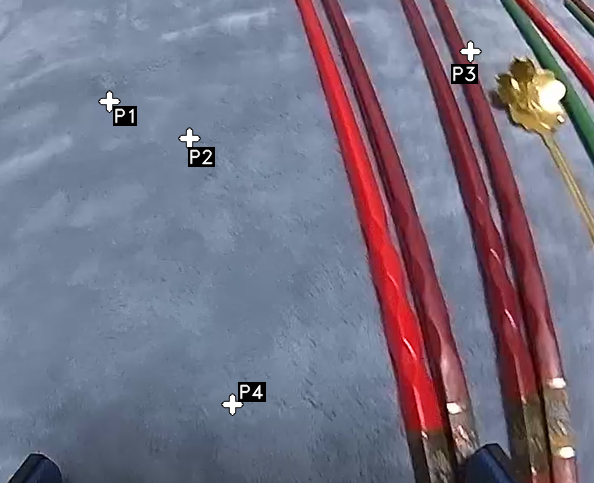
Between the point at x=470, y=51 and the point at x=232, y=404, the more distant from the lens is the point at x=470, y=51.
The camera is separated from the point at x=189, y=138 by 16.8 cm.
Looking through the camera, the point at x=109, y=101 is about 17.8 cm away.
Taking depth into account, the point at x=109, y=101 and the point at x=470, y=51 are 13.7 cm apart.
